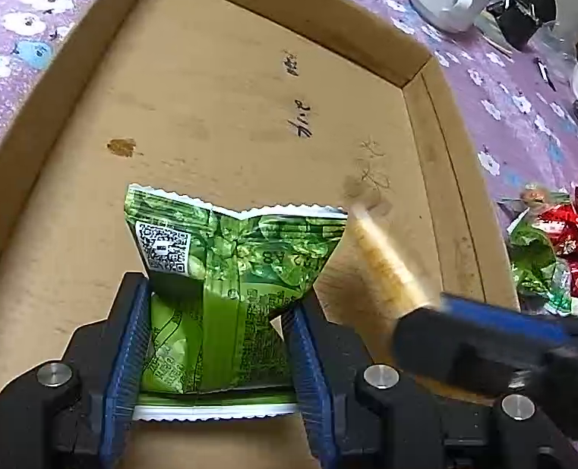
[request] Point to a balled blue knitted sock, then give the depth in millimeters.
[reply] Balled blue knitted sock not visible.
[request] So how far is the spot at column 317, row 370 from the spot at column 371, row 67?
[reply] ~271 mm.
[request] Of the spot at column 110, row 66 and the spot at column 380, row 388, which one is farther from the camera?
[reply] The spot at column 110, row 66.
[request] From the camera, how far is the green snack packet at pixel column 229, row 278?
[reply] ~100 mm.
